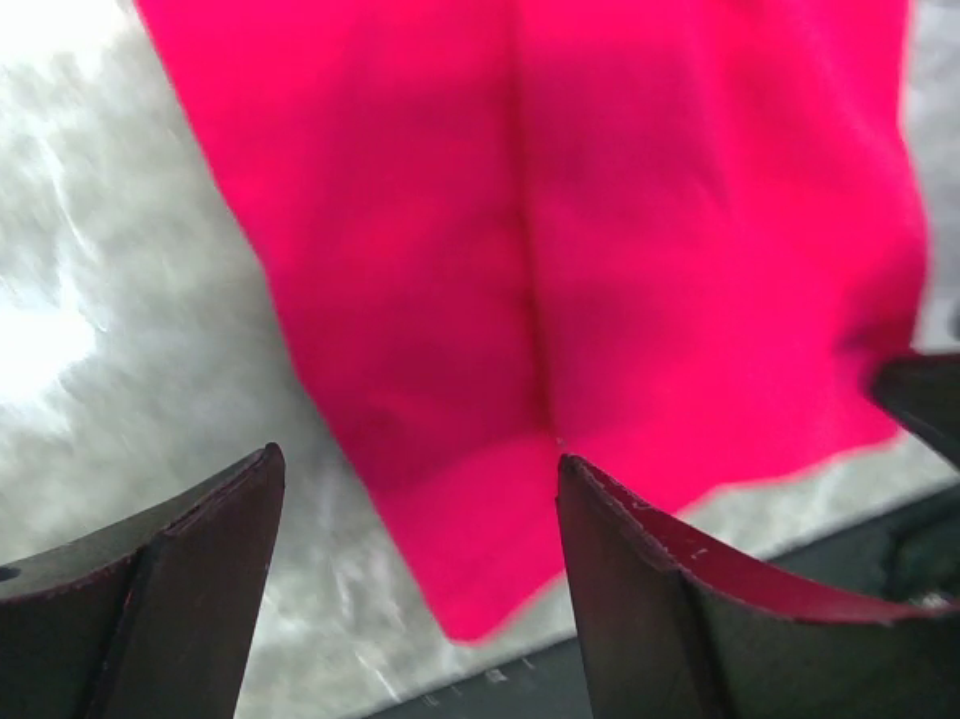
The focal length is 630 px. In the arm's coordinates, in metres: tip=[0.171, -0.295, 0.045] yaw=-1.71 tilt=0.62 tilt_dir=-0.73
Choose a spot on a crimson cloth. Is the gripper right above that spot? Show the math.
Crimson cloth: pixel (615, 232)
Spot straight below the gripper: (384, 418)
Offset right in the image ~ 0.065 m
Offset up in the image ~ 0.049 m
Image right, in the arm's axes = (cos(yaw), sin(yaw)) = (cos(-1.71), sin(-1.71)) = (-0.139, -0.990)
Image up, in the arm's axes = (-sin(yaw), cos(yaw)) = (0.990, -0.139)
Move = offset right * image right + offset up * image up = 0.065 * (-0.139, -0.990) + 0.049 * (0.990, -0.139) = (0.039, -0.071) m
New position = tip + move = (0.171, -0.295) + (0.039, -0.071) = (0.210, -0.366) m
Distance to move = sqrt(0.039**2 + (-0.071)**2) = 0.081 m
Lined up (within 0.02 m)? 0.081 >= 0.02, so no
